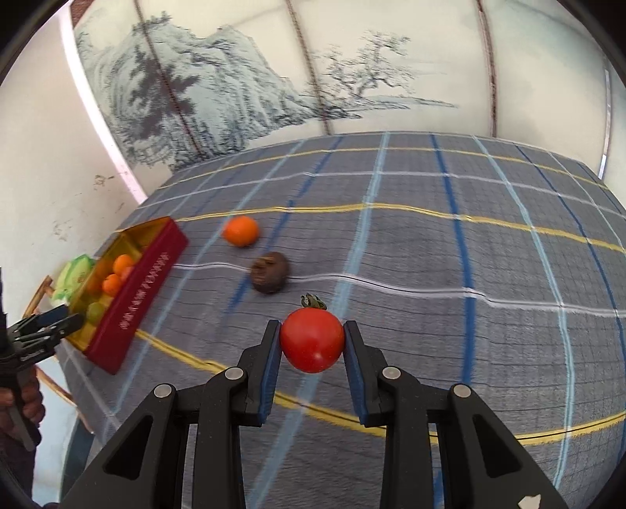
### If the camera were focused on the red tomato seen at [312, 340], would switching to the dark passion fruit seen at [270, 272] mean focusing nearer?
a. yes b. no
b. no

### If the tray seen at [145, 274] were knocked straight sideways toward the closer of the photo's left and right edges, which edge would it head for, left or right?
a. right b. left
b. left

